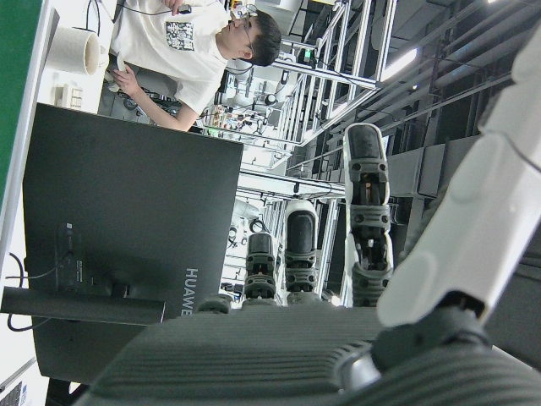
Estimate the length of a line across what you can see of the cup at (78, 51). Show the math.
Physical size ≈ 8.5 cm
Edge pixels: (73, 72), (84, 30)
Size in pixels = √((84 - 73)² + (72 - 30)²) = 43 px
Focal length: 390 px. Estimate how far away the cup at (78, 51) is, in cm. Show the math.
Depth = focal length × physical size / size in pixels = 390 × 8.5 / 43 = 77.1 cm
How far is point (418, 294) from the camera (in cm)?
7.7
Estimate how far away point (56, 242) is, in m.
0.625
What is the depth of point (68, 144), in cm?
56.9
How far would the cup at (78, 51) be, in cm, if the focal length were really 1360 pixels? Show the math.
Depth = focal length × physical size / size in pixels = 1360 × 8.5 / 43 = 268.8 cm
